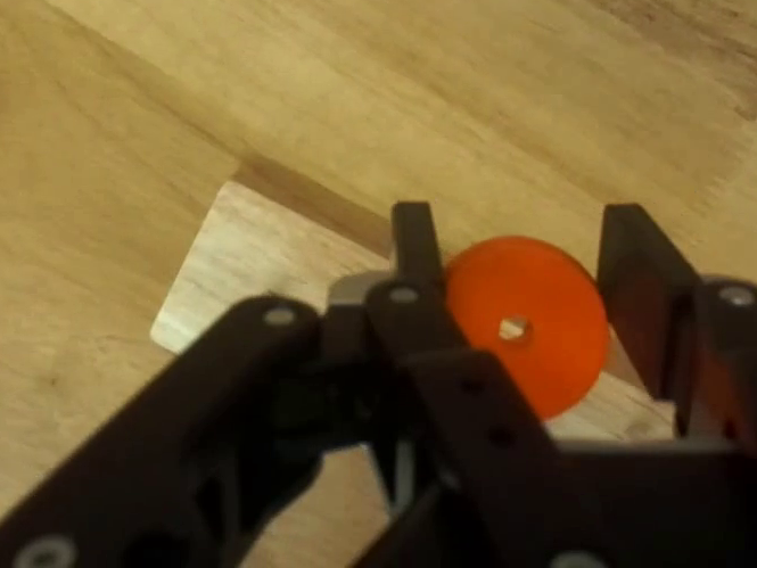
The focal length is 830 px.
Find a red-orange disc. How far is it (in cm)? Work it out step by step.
Position in the image: (543, 332)
Opposite edges: (472, 245), (597, 381)
Apparent size = √((597 − 472)² + (381 − 245)²) = 185 px
Actual size ≈ 3.8 cm
Depth = focal length × actual size / apparent size = 830 × 3.8 / 185 = 17.0 cm
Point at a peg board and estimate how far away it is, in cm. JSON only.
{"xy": [248, 245], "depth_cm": 24.3}
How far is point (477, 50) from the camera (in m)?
0.248
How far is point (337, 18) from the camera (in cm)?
24.7
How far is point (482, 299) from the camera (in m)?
0.165
